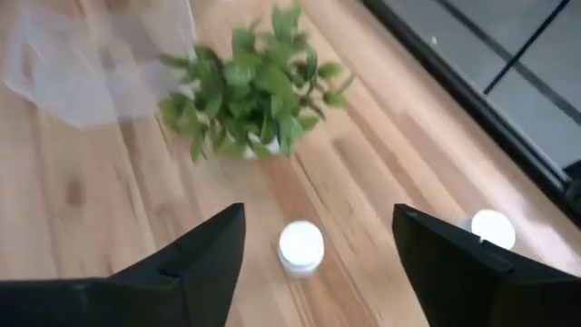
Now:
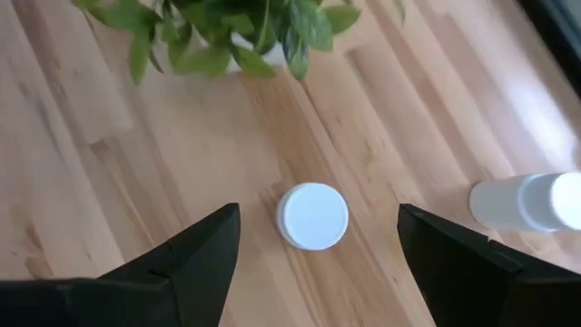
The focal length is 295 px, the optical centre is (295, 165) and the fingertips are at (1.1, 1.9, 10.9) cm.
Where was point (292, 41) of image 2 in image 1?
[281, 135]
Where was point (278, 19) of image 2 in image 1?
[273, 123]
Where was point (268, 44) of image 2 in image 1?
[268, 138]
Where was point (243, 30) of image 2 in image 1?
[254, 131]
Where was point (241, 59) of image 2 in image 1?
[253, 148]
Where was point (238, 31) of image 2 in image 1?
[252, 131]
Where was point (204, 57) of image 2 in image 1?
[232, 148]
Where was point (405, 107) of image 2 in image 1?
[377, 177]
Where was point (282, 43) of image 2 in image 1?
[277, 136]
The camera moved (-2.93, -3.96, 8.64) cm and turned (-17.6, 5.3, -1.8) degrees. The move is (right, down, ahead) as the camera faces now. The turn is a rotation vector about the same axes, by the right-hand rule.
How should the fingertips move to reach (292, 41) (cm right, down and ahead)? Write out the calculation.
In image 1: (281, 135)
Lens distortion: small
Without the rotation = (281, 135) rotated by (17.6, -5.3, 1.8) degrees = (253, 36)
Disparity in x = 253 - 292 = -39 px
Pixels from centre = 253 - 295 = -42 px
Depth = (focal length · move right - pixels from centre · move ahead) / disparity = (295 · (-2.93) - (-42) · 8.64) / (-39) = (-864.35 - (-362.88)) / (-39) = -501.47 / (-39) = 12.9 cm
Right of the camera = (x - centre x) · depth / focal length = (292 - 295) · 12.9 / 295 = -0.1 cm
Down from the camera = (y - centre y) · depth / focal length = (41 - 165) · 12.9 / 295 = -5.4 cm
From the fingertips = (right, down, depth) - fingertips = (-0.1, -5.4, 12.9) - (1.1, 1.9, 10.9) = (-1.2, -7.3, 2.0) cm
Between the fingers? no
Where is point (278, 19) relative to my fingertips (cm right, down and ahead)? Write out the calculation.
In image 1: (273, 123)
Lens distortion: small
Without the rotation = (273, 123) rotated by (17.6, -5.3, 1.8) degrees = (244, 21)
Disparity in x = 244 - 278 = -34 px
Pixels from centre = 244 - 295 = -51 px
Depth = (focal length · move right - pixels from centre · move ahead) / disparity = (295 · (-2.93) - (-51) · 8.64) / (-34) = (-864.35 - (-440.64)) / (-34) = -423.71 / (-34) = 12.5 cm
Right of the camera = (x - centre x) · depth / focal length = (278 - 295) · 12.5 / 295 = -0.7 cm
Down from the camera = (y - centre y) · depth / focal length = (19 - 165) · 12.5 / 295 = -6.2 cm
From the fingertips = (right, down, depth) - fingertips = (-0.7, -6.2, 12.5) - (1.1, 1.9, 10.9) = (-1.8, -8.1, 1.6) cm
Between the fingers? no
